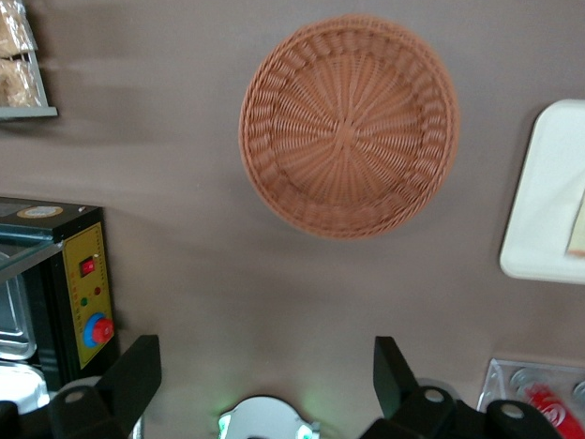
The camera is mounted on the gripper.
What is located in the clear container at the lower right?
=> A red cylindrical item with white markings
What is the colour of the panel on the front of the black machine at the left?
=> Yellow
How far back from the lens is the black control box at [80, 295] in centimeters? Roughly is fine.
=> Approximately 58 cm
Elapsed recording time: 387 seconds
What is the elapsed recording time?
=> 387 seconds
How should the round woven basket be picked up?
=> Grasp it gently by its rim so that the woven strands are not crushed.
